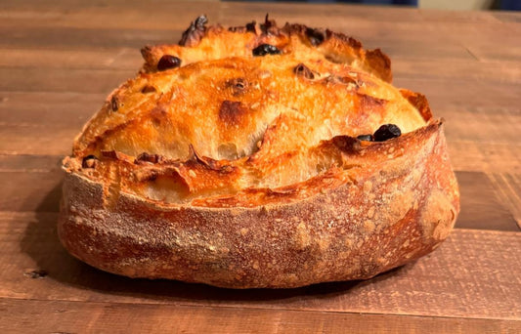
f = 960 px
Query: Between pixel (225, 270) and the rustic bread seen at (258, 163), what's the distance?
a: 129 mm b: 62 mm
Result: b
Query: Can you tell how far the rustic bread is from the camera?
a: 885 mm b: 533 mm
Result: b
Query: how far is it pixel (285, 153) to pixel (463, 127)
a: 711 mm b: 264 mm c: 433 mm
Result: b
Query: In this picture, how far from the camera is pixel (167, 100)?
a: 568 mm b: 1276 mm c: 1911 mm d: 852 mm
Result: a
